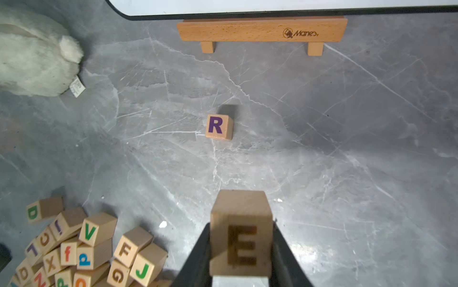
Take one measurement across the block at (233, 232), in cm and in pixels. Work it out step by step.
Real size ≈ 3.0 cm
Opposite edges: (210, 232), (272, 234)
Size in the image = √((272 - 210)² + (234 - 232)²) = 62 px
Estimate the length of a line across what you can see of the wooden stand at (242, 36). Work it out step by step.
Real size ≈ 18.7 cm
Opposite edges: (181, 38), (342, 35)
Size in the image = √((342 - 181)² + (38 - 35)²) = 161 px
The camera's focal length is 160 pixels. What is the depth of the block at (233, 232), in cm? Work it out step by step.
Depth = focal length × real size / size in the image = 160 × 3.0 / 62 = 7.7 cm
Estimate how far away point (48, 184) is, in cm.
29.3
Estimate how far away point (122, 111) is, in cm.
27.4
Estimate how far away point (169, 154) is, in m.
0.250
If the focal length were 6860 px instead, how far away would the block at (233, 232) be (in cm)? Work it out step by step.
Depth = focal length × real size / size in the image = 6860 × 3.0 / 62 = 331.9 cm
